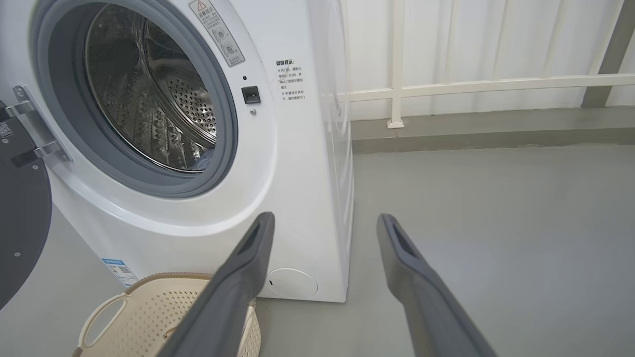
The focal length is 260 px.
How far is the spot at pixel [116, 161] from where the picture was taken? I need it in cm. Leave out the unit.
46.4

How far is the spot at pixel [212, 9] from where the picture was taken? I need it in cm. Leave out the unit.
28.8

How far is the spot at pixel [166, 167] from where the picture was taken? I need it in cm. Leave out the unit.
50.8

How far is the spot at pixel [37, 35] from where the picture was taken? I need it in cm. Leave out the unit.
33.1

How far is the spot at pixel [558, 132] from where the picture was taken? I need it in cm. Leave out the unit.
97.0

How far is the spot at pixel [439, 236] from where the picture was taken? I need it in cm. Leave out the unit.
68.5

Now find how far the spot at pixel [116, 161] is from the spot at pixel [37, 35]. I need it in cm. Leave out the unit.
21.3

distance the spot at pixel [212, 9] and the spot at pixel [166, 167]
I need it in cm. Leave out the unit.
33.0

